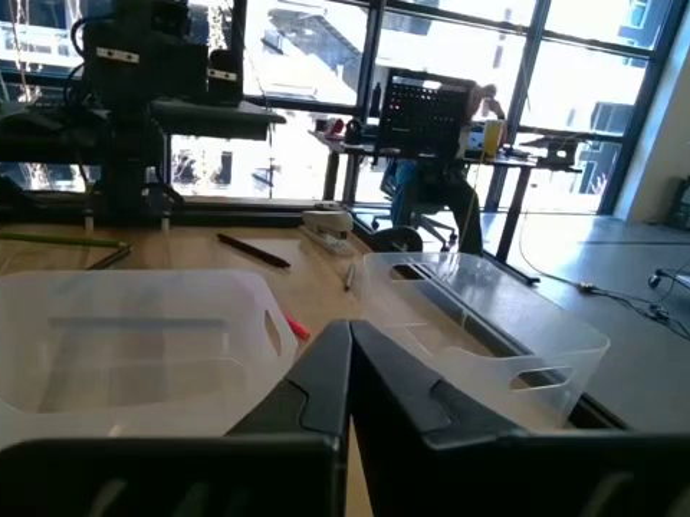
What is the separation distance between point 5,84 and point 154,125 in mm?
3029

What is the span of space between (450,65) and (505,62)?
55.9 centimetres

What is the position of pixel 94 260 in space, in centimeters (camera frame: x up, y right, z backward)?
(-0.3, -31.0, -55.4)

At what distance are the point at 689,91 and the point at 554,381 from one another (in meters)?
5.778

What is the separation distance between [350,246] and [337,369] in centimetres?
63.5

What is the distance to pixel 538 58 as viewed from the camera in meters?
4.470

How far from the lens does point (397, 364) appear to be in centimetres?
8.2

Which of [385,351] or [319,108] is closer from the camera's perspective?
[385,351]

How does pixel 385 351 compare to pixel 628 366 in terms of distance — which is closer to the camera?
pixel 385 351

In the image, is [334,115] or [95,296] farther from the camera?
[334,115]

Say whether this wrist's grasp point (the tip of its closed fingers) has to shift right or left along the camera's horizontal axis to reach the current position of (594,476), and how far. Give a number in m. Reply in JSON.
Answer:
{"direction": "right", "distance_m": 0.017}

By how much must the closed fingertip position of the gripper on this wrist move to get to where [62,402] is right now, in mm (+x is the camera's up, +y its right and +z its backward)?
(-86, -207, -211)

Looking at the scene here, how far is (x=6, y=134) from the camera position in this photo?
899mm

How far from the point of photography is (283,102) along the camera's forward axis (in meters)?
3.740

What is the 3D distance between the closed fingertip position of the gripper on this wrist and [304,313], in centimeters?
40.7

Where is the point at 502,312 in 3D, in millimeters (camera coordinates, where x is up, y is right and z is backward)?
(-57, 164, -503)

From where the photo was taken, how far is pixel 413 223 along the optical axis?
351.9 cm

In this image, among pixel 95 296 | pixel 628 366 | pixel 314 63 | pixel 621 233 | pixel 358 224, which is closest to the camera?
pixel 95 296

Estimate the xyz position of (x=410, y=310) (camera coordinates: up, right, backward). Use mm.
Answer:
(-60, 73, -539)

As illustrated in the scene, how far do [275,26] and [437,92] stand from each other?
5.453 feet

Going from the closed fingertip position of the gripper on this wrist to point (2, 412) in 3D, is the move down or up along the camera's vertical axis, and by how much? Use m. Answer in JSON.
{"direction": "down", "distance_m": 0.082}

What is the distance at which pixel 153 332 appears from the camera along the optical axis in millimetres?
422

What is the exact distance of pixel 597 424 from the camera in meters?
0.381

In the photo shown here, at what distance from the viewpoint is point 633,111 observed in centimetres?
501.8

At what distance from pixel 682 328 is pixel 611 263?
42.85 inches

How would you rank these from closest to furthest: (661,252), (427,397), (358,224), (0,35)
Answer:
1. (427,397)
2. (358,224)
3. (0,35)
4. (661,252)

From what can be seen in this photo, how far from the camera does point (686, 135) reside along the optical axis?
5.020m
